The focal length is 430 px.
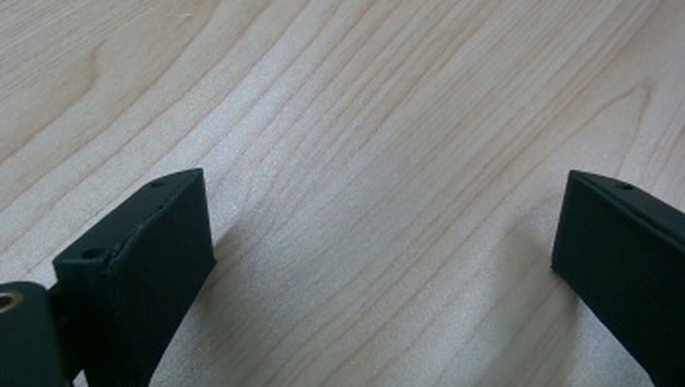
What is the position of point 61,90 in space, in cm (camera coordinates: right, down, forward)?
(-8.3, -3.0, 12.5)

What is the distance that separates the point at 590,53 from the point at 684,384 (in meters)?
0.101

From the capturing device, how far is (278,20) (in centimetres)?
13.6

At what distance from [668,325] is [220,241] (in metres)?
0.092

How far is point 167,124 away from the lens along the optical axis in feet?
0.393

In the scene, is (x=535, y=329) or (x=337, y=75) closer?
(x=535, y=329)

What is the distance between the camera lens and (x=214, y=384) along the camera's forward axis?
0.093 metres

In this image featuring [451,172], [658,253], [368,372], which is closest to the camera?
[658,253]

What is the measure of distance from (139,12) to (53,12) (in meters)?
0.029

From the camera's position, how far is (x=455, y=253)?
0.341 ft

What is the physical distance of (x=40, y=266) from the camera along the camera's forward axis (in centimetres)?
10.3

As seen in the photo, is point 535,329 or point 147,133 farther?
point 147,133

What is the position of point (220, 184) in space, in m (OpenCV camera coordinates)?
(-0.032, -0.002, 0.112)

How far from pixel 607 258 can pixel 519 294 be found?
0.025m

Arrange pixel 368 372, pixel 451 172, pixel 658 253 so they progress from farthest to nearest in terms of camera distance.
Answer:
1. pixel 451 172
2. pixel 368 372
3. pixel 658 253

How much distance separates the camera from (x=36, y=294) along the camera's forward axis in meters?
0.056

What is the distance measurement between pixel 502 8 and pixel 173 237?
125 mm

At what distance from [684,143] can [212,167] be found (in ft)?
0.428

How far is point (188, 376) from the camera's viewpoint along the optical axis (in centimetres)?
9.4

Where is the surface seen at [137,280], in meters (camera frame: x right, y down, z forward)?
(-0.030, 0.013, 0.063)

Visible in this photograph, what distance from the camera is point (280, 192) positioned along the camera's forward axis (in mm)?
111

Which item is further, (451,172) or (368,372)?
(451,172)

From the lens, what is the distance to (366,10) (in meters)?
0.137
